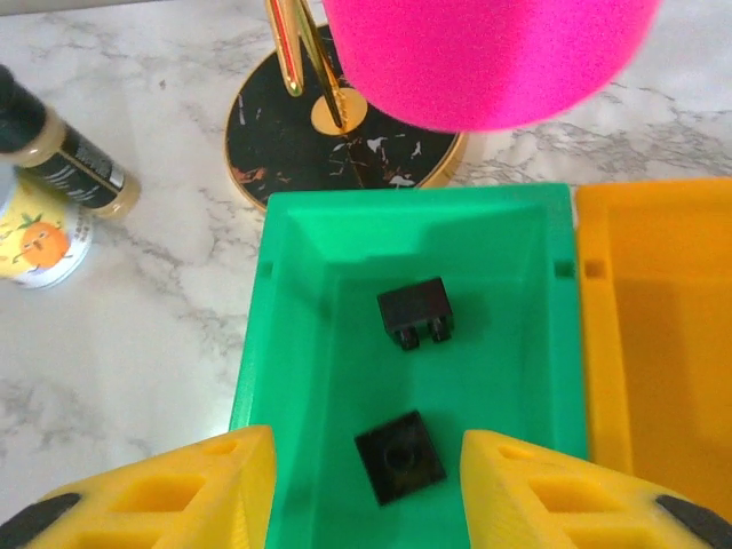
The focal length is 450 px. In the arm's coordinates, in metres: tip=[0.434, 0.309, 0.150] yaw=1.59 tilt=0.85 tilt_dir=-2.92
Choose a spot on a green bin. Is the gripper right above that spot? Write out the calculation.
Green bin: pixel (309, 343)
Spot straight below the gripper: (426, 460)
Error right in the image ≈ -0.051 m
Error up in the image ≈ 0.051 m
Image right, in the arm's axes = (cos(yaw), sin(yaw)) = (cos(1.59), sin(1.59)) = (-0.019, 1.000)
Image up, in the arm's axes = (-sin(yaw), cos(yaw)) = (-1.000, -0.019)
Move = error right × image right + error up × image up = -0.051 × (-0.019, 1.000) + 0.051 × (-1.000, -0.019) = (-0.050, -0.052) m
Target = tip + move = (0.434, 0.309) + (-0.050, -0.052) = (0.384, 0.257) m
Length of the move = √((-0.050)² + (-0.052)²) = 0.072 m
Lined up (within 0.02 m)? 0.072 ≥ 0.02, so no
